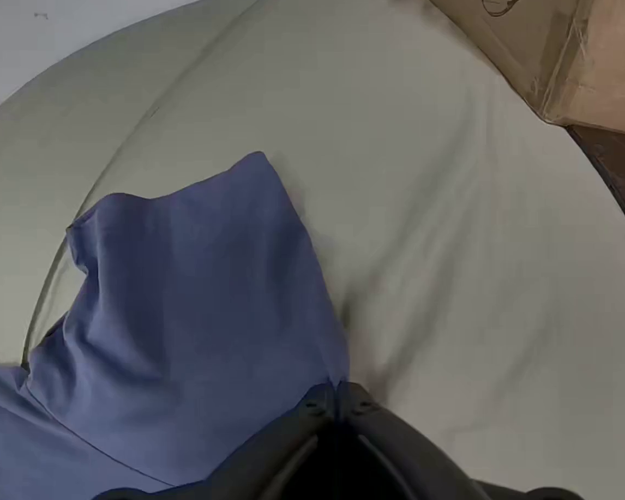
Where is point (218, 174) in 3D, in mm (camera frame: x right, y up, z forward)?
(-64, 52, 202)

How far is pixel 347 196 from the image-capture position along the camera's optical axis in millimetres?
185

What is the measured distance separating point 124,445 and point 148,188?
174mm

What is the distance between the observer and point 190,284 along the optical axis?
172mm

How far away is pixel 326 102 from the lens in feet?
0.783

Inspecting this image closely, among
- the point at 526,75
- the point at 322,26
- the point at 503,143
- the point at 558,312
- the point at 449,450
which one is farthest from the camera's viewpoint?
the point at 322,26

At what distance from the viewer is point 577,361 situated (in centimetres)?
11.8

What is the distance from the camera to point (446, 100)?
231mm

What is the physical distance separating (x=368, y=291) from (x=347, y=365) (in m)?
0.039

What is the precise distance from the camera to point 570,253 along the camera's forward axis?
5.87 inches

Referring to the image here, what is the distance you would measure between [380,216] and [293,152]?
80 millimetres

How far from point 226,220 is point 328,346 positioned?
0.321ft

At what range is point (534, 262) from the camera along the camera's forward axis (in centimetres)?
15.0

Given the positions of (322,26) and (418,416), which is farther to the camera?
(322,26)

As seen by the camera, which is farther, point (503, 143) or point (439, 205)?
point (503, 143)

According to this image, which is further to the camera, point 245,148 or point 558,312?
point 245,148

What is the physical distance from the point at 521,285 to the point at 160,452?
21.1 cm

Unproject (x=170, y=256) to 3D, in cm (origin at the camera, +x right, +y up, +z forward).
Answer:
(-8.8, -0.4, 18.1)

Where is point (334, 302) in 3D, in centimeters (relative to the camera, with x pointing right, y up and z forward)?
(1.1, -2.7, 15.4)

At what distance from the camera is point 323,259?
167mm

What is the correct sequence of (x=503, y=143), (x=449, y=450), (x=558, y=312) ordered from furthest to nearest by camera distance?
(x=503, y=143)
(x=558, y=312)
(x=449, y=450)

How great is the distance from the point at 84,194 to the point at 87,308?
0.122 m

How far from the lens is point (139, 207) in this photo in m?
0.191
